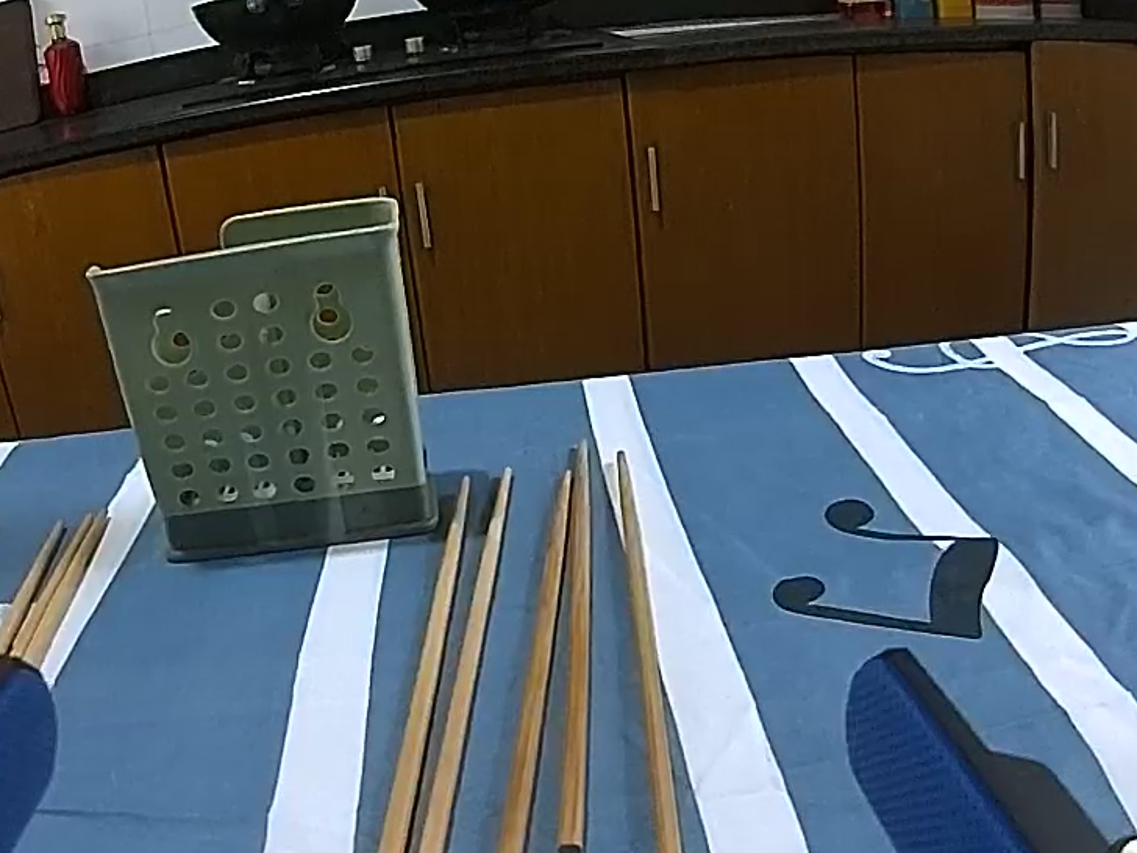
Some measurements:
> Which side of the long pale wooden chopstick at (444,583), left or right from the camera's view, is nearer to the bamboo chopstick at (634,563) for a hand to reach in?
A. left
B. right
B
> Would lifting the pale green perforated utensil holder at (263,358) straight up in the picture leave it on the left side of the image?
A. yes
B. no
A
> To decrease the gap between the long pale wooden chopstick at (444,583) and the bamboo chopstick at (634,563) by moving only the long pale wooden chopstick at (444,583), do I sweep it left or right in the image?
A. right
B. left
A
> If arms enter from the left and right edges of the photo and the nearer arm always does the grasp, should the right arm take the pale green perforated utensil holder at (263,358)?
A. yes
B. no
B
